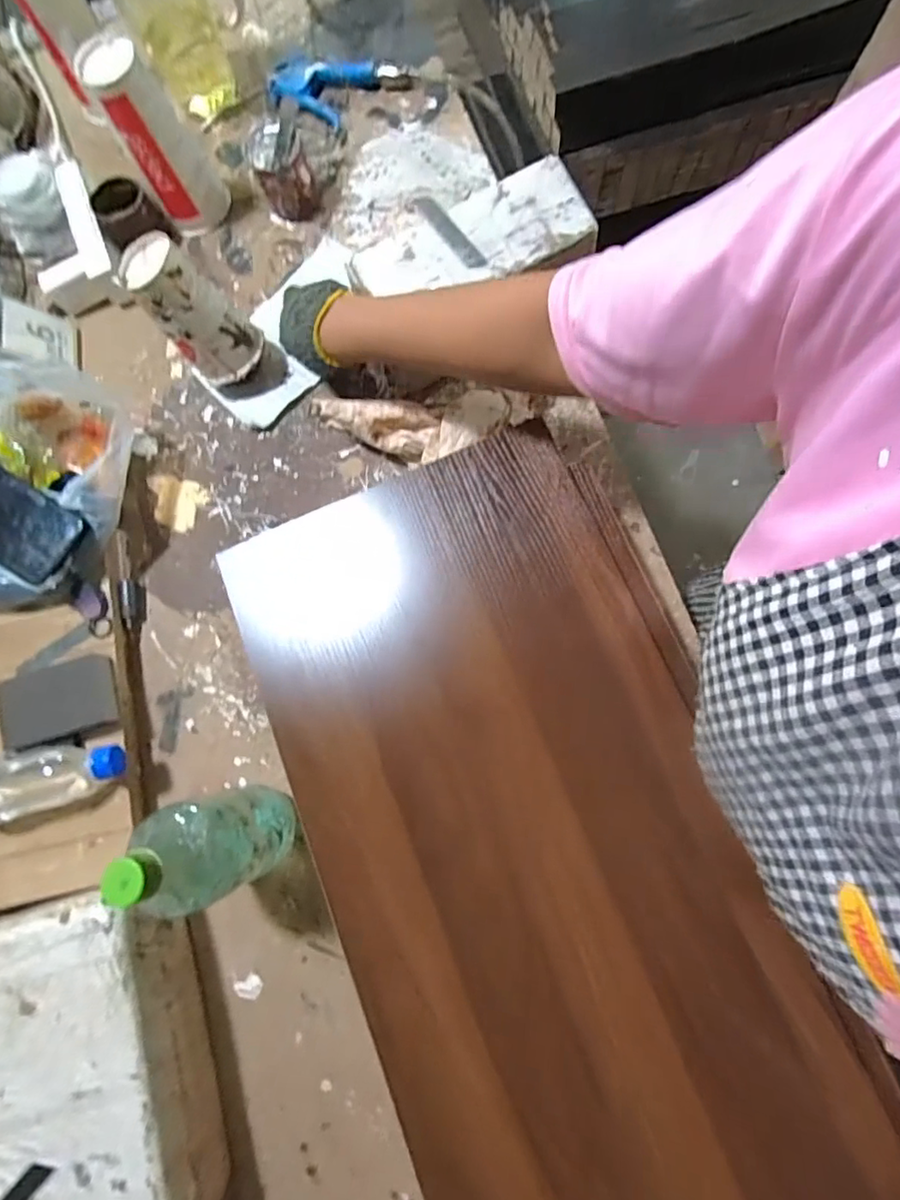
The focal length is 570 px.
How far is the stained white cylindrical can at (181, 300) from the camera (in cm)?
57.3
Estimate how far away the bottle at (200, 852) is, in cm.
45.3
